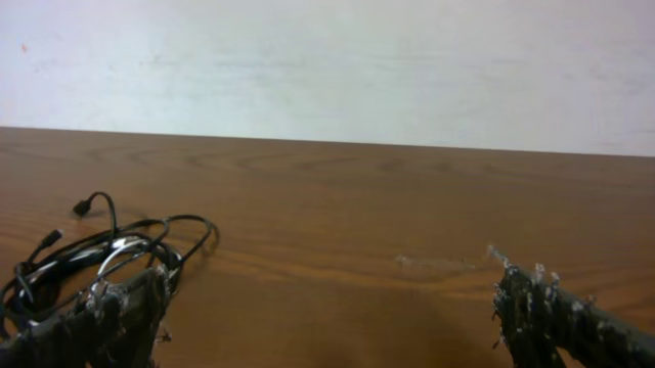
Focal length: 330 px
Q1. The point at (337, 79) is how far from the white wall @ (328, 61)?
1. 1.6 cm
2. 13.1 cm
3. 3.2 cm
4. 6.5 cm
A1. 3

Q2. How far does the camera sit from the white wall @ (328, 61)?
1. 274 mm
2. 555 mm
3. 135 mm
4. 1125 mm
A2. 2

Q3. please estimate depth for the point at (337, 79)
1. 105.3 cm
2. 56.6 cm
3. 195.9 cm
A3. 2

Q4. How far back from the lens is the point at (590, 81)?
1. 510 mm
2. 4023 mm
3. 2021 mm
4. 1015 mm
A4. 1

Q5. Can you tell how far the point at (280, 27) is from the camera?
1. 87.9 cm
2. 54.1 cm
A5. 2

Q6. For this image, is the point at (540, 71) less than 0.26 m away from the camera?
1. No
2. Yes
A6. 1

